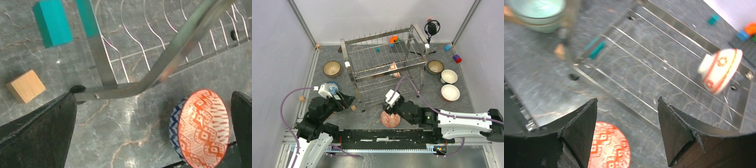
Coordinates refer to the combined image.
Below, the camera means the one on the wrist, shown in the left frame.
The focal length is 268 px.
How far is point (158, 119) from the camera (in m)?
0.408
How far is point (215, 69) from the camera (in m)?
0.521
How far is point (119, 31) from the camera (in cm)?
38.1
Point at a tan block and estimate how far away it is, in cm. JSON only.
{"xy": [25, 86], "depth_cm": 26.5}
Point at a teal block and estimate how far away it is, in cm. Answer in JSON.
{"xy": [51, 23], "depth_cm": 29.2}
